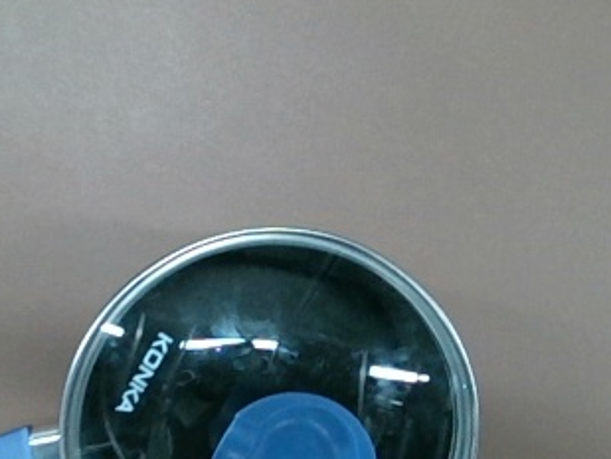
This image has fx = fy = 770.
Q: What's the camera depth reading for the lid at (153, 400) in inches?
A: 11.2 inches.
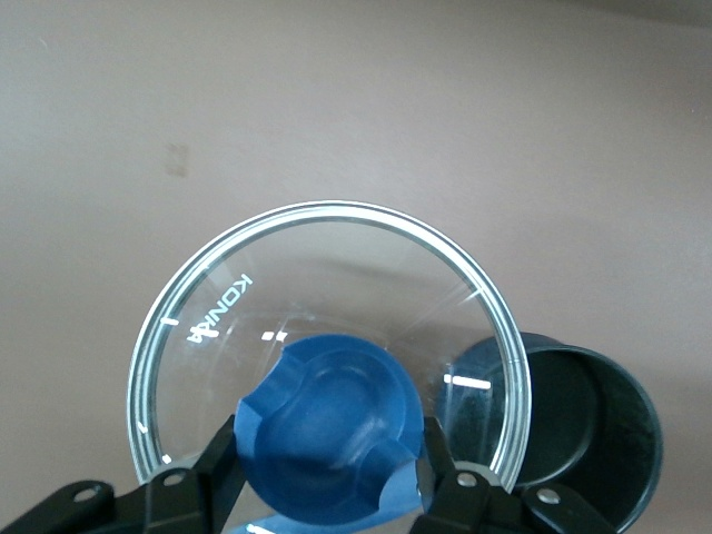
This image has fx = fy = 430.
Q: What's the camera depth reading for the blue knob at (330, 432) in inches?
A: 5.5 inches.
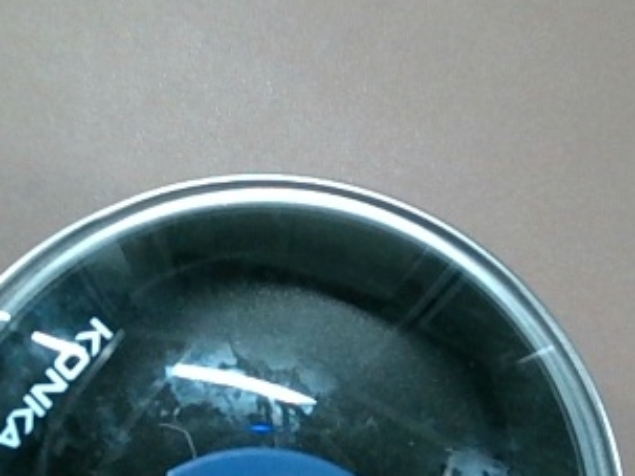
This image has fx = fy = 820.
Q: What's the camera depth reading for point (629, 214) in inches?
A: 11.1 inches.
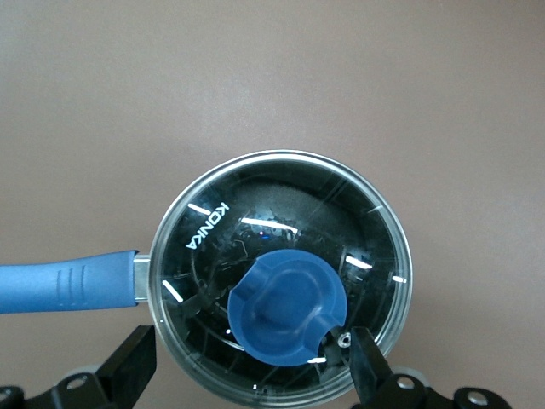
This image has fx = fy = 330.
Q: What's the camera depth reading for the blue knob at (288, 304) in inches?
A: 6.8 inches.
